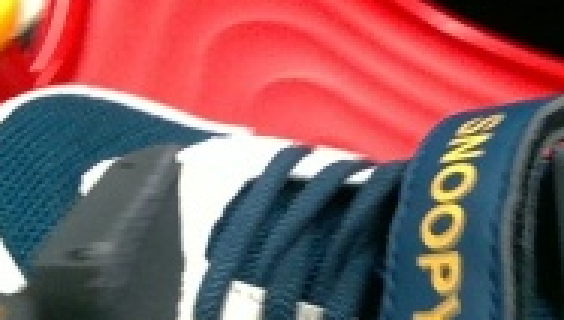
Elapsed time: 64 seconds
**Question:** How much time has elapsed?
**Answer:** The elapsed time is 64 seconds.

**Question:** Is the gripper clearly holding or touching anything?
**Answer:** A dark grey block that may be a gripper finger is against the shoe, but it isn't clear whether the shoe is being held.

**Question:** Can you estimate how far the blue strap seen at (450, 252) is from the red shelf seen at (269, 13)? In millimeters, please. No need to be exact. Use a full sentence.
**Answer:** A straight line from the red shelf seen at (269, 13) to the blue strap seen at (450, 252) would be 184 millimeters long.

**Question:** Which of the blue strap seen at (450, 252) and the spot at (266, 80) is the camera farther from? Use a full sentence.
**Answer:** Looking at the blue strap seen at (450, 252) and the spot at (266, 80), the one further back is the spot at (266, 80).

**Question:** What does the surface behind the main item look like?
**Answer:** It is a bright red, smooth surface with curved, wavy ridges.

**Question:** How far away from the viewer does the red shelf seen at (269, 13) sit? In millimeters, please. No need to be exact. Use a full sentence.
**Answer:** The estimated depth of the red shelf seen at (269, 13) from the camera is 263 millimeters.

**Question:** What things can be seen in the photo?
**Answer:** navy and white shoe with laces and a strap, red molded surface, dark grey block

